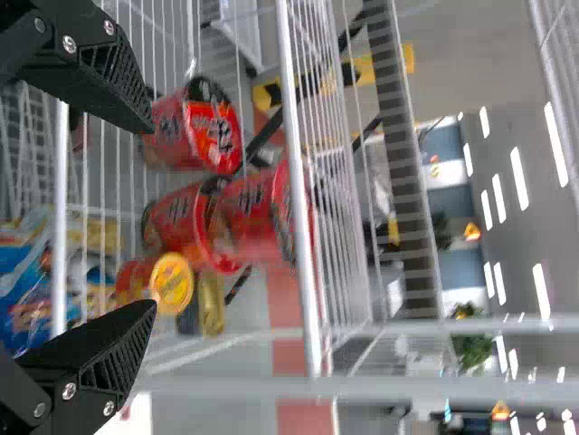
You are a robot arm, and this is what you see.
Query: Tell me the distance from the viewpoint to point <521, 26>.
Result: about 140.7 centimeters
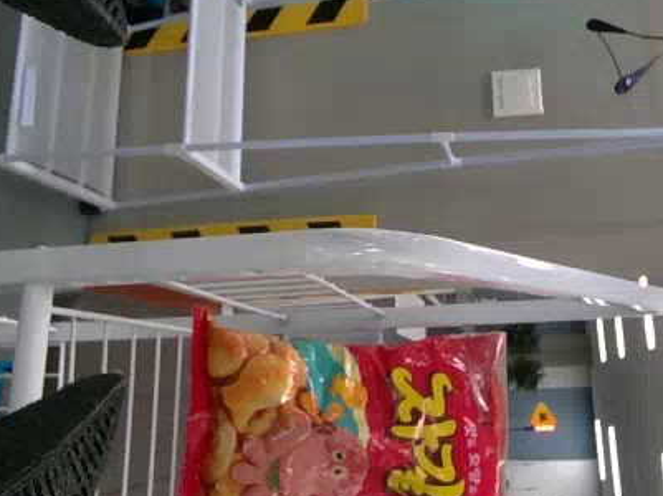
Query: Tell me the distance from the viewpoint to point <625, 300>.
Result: about 38.4 centimeters
